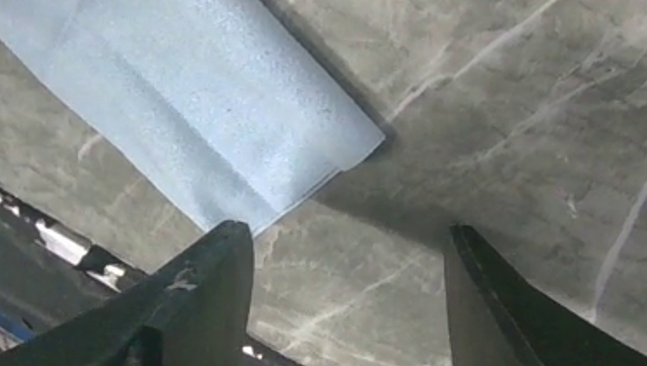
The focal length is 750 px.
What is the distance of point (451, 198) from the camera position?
0.147 m

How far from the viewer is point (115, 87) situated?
17.2 cm

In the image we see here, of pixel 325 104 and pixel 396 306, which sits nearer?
pixel 325 104

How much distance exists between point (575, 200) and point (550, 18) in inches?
1.40

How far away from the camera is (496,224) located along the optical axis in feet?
0.478

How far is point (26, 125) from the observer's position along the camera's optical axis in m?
0.201

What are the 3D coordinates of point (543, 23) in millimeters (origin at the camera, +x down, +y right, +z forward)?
(-26, 35, 118)

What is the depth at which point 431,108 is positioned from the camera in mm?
137

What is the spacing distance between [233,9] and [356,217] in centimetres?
5.1

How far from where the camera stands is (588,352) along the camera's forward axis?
81 millimetres

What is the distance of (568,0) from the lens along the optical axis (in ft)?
0.373

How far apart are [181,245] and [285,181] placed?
4.7 cm

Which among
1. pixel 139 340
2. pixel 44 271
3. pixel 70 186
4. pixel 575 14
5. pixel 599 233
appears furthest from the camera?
pixel 44 271

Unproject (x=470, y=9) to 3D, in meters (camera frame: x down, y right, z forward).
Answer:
(-0.029, 0.025, 0.122)

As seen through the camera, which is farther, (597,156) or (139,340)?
(597,156)

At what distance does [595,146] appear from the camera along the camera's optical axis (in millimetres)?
126

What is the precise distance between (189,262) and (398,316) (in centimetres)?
7.0

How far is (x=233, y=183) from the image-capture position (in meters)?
0.171

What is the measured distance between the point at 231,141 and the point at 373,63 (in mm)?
42

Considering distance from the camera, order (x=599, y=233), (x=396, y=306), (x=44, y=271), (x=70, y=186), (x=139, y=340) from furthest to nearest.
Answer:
(x=44, y=271) > (x=70, y=186) > (x=396, y=306) > (x=599, y=233) > (x=139, y=340)

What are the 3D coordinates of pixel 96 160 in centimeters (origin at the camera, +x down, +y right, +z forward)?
(-0.6, -5.7, 19.5)

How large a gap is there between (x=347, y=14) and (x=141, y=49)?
5.0cm

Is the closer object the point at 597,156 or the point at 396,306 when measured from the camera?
the point at 597,156
